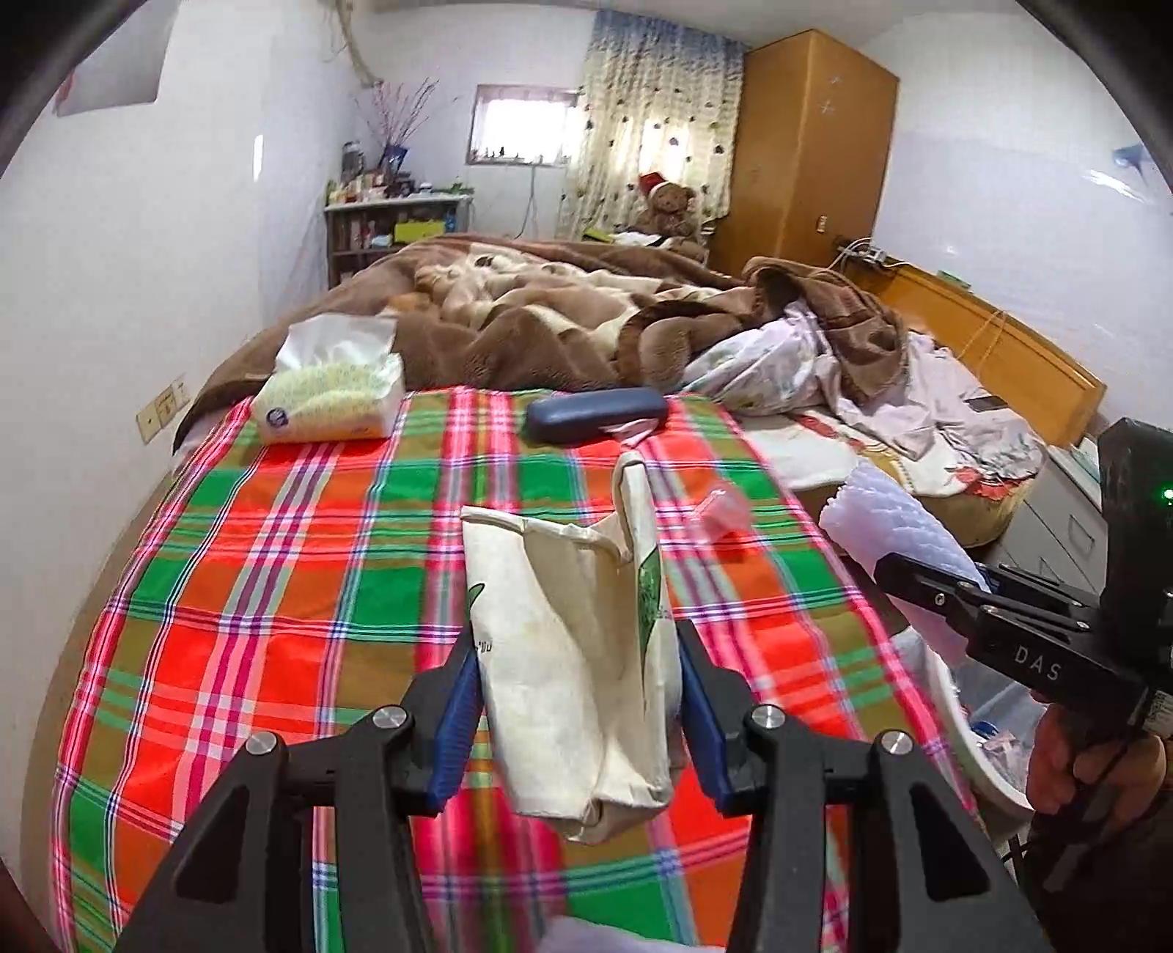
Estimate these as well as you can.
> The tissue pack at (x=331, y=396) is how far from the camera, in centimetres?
34.3 centimetres
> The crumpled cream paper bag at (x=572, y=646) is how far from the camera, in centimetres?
10.9 centimetres
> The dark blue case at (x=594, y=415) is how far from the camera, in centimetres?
40.2 centimetres
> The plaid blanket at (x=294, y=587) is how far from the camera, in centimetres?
24.2 centimetres
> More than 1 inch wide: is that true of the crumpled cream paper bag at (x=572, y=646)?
yes
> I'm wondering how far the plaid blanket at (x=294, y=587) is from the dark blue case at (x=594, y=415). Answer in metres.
0.286 metres
